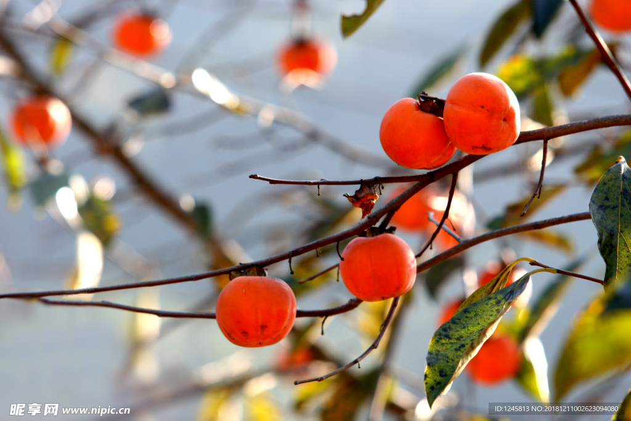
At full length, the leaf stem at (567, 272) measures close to 62 mm.
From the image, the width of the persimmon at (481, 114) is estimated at 62 mm.
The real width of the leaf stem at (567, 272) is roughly 3 mm.
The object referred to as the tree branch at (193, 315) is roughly 280 mm long.
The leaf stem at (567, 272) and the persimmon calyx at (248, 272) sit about 251 mm from each other.
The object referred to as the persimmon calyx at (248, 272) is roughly 31 mm long.
